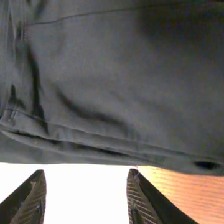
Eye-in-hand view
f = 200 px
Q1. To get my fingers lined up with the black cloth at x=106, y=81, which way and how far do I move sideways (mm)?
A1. 19 mm to the right.

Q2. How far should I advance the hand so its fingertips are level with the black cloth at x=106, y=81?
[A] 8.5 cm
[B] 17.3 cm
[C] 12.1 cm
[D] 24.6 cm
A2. C

